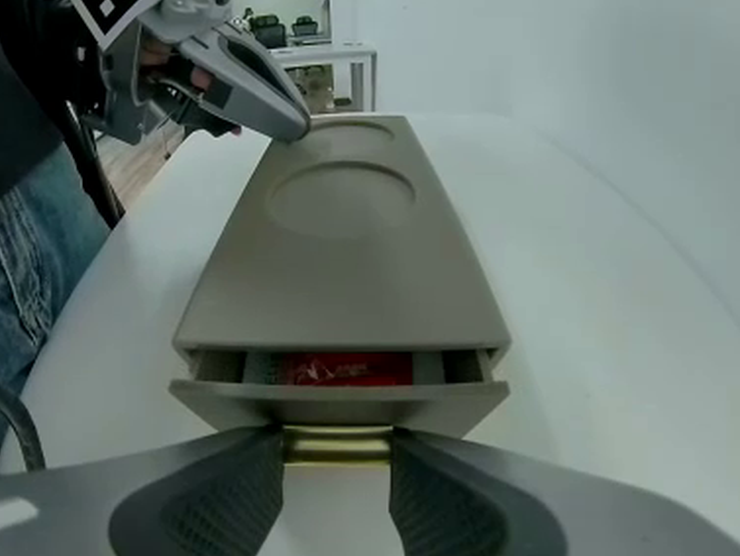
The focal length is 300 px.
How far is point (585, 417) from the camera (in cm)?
13.0
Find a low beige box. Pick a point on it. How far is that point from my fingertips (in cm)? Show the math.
Where the fingertips would meet: pixel (327, 423), depth ≈ 10.7 cm
Low beige box: pixel (342, 246), depth ≈ 12.5 cm
Ahead = object depth - fingertip depth = 12.5 - 10.7 = 1.8 cm
Right of the fingertips ≈ 0.6 cm
Down from the fingertips ≈ -6.9 cm
Total distance = √(ahead² + right² + down²) = √(1.8² + 0.6² + (-6.9)²) = 7.2 cm
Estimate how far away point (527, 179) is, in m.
0.309
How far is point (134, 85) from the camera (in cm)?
14.1
